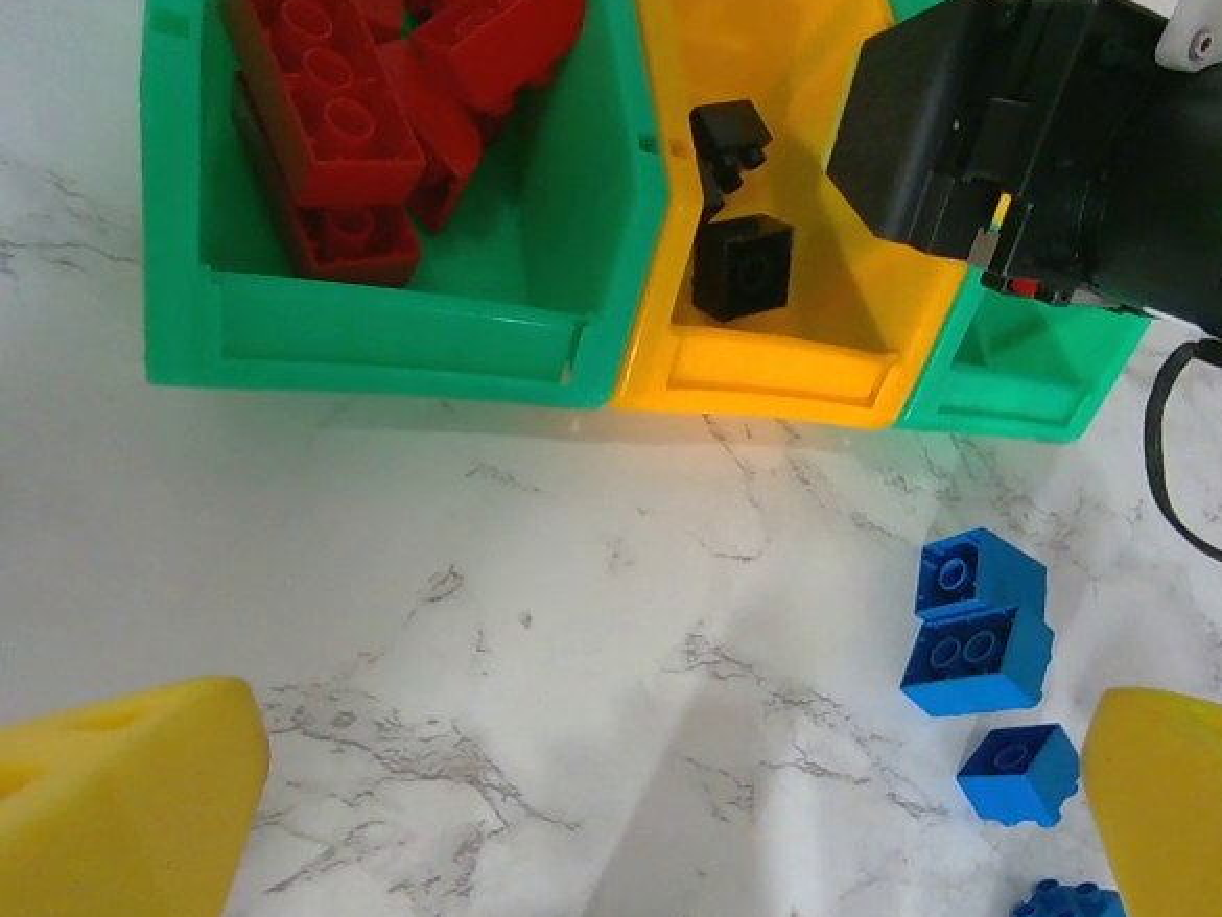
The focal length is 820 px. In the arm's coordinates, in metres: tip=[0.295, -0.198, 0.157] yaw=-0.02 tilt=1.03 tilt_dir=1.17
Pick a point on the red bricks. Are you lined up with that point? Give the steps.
Red bricks: pixel (335, 120)
Spot straight below the gripper: (378, 771)
Gap right in the picture ≈ -0.045 m
Gap up in the picture ≈ 0.161 m
Picture right, in the arm's axes = (cos(yaw), sin(yaw)) = (cos(-0.02), sin(-0.02)) = (1.000, -0.020)
Picture up, in the arm's axes = (-sin(yaw), cos(yaw)) = (0.020, 1.000)
Move = gap right × picture right + gap up × picture up = -0.045 × (1.000, -0.020) + 0.161 × (0.020, 1.000) = (-0.042, 0.162) m
Target = tip + move = (0.295, -0.198) + (-0.042, 0.162) = (0.253, -0.036) m
Length of the move = √((-0.042)² + 0.162²) = 0.167 m
Lined up (within 0.02 m)? 0.167 ≥ 0.02, so no
